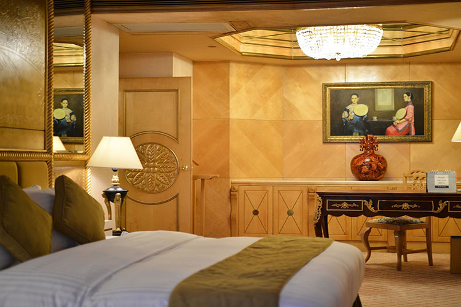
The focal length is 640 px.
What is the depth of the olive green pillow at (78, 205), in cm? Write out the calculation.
Endpoints: (78, 184), (78, 244)
Real size ≈ 35.7 cm
Apparent size = 244 - 184 = 60 px
Depth = focal length · real size / apparent size = 640 · 35.7 / 60 = 380.8 cm
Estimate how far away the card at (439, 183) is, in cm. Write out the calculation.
Endpoints: (426, 182), (456, 182)
Real size ≈ 28.8 cm
Apparent size = 456 - 426 = 30 px
Depth = focal length · real size / apparent size = 640 · 28.8 / 30 = 614.4 cm
